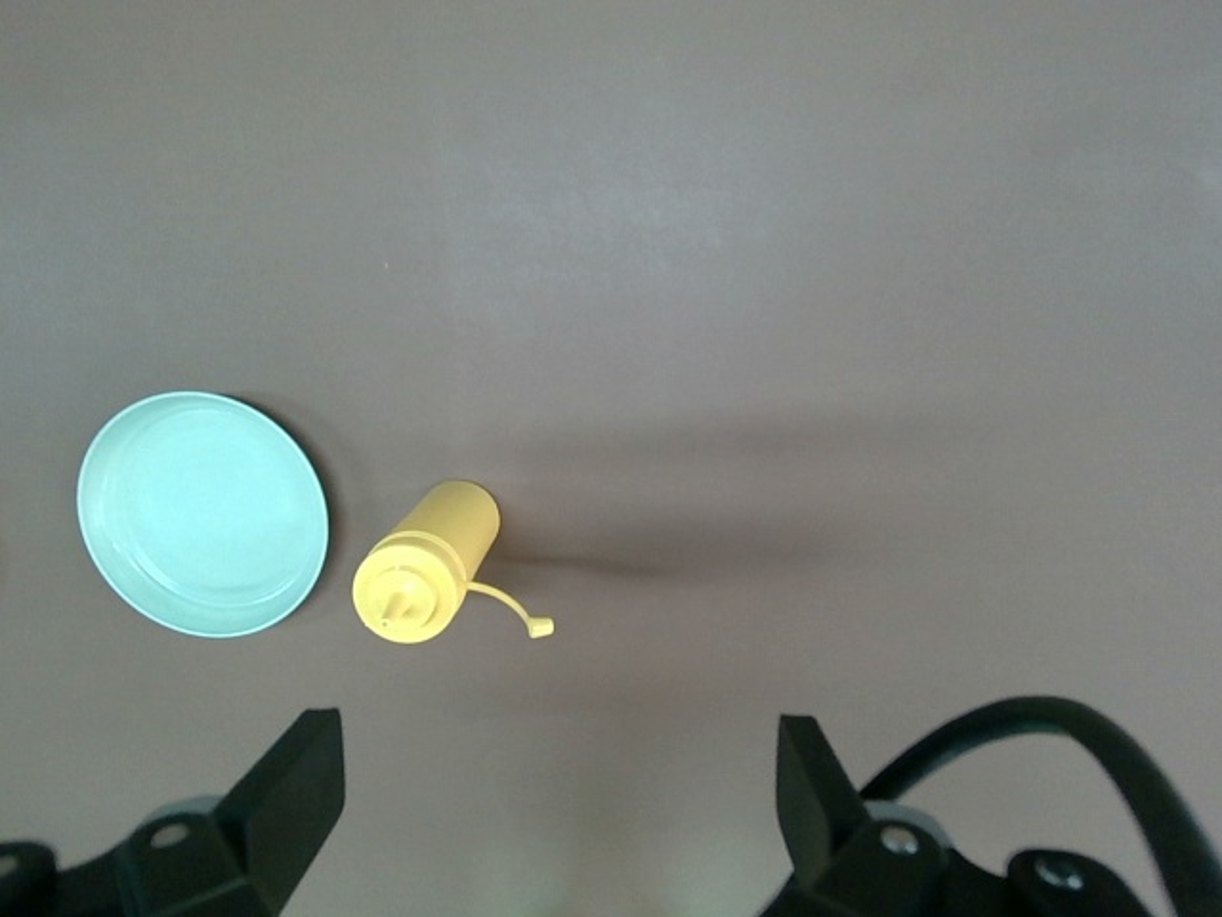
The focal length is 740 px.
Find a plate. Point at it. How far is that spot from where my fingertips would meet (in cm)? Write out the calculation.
Where the fingertips would meet: pixel (566, 730), depth ≈ 16.4 cm
Plate: pixel (201, 507), depth ≈ 59.2 cm
Forward = object depth − fingertip depth = 59.2 − 16.4 = 42.8 cm
Right of the fingertips ≈ -32.3 cm
Down from the fingertips ≈ -2.3 cm
Distance = √(forward² + right² + down²) = √(42.8² + (-32.3)² + (-2.3)²) = 53.7 cm
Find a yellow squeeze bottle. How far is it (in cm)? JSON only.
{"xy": [413, 583], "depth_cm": 42.3}
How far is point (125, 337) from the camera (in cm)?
57.1
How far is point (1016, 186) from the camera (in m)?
0.52
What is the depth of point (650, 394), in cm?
56.3
